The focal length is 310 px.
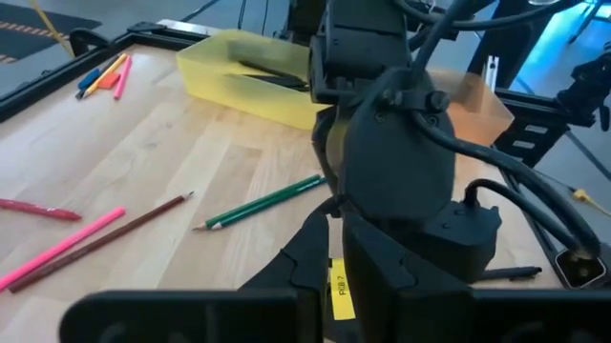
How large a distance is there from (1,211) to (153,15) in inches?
140.08

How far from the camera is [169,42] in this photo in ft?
2.135

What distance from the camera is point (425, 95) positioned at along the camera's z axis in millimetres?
162

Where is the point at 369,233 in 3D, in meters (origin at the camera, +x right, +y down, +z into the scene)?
(0.017, 0.017, 0.086)

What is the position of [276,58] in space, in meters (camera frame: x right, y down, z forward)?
(-0.065, -0.239, 0.635)

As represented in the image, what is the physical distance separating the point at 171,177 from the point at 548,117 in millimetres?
741

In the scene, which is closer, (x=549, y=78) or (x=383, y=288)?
(x=383, y=288)

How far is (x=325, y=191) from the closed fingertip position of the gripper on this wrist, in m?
0.291

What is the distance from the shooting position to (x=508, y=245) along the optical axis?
0.375 m

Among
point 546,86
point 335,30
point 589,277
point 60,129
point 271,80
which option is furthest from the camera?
point 546,86

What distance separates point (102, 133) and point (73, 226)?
0.163 m

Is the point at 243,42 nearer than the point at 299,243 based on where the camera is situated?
No

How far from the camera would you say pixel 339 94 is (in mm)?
205

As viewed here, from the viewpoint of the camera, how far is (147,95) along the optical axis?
0.511 meters

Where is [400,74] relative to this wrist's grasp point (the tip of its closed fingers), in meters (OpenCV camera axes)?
(0.040, -0.072, 0.055)

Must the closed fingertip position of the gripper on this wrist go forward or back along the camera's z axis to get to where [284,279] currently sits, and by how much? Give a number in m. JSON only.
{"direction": "back", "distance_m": 0.048}

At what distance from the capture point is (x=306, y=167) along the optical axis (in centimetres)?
43.1

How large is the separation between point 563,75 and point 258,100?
3.952 metres

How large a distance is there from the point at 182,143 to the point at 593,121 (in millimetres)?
815

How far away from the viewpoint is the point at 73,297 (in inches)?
10.24

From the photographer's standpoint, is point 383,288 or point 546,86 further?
point 546,86

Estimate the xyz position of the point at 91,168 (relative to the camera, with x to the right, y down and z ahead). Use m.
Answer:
(-0.264, -0.007, 0.373)

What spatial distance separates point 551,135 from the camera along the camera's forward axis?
67.0 cm

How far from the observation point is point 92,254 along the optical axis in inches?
11.45

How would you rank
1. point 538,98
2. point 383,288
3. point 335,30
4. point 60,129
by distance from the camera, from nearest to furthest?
point 383,288
point 335,30
point 60,129
point 538,98

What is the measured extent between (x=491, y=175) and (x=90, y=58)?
0.708m

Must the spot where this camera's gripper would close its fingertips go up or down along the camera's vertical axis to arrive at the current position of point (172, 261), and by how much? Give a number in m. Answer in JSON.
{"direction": "down", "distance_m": 0.066}
